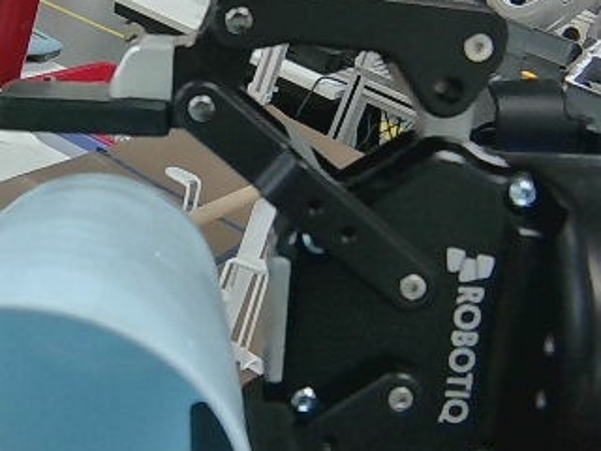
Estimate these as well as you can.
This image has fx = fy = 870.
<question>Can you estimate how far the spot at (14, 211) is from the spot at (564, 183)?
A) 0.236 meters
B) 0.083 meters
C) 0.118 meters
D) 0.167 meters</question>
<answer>C) 0.118 meters</answer>
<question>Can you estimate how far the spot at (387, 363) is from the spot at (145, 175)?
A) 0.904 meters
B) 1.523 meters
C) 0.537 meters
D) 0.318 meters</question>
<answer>A) 0.904 meters</answer>
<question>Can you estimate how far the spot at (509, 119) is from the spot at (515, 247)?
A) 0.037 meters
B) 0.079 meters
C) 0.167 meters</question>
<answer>B) 0.079 meters</answer>
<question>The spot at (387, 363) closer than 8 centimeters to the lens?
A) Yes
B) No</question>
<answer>B) No</answer>
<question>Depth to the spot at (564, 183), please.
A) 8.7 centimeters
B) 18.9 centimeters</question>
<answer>B) 18.9 centimeters</answer>
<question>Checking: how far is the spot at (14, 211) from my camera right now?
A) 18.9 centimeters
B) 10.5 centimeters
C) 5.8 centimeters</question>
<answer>A) 18.9 centimeters</answer>
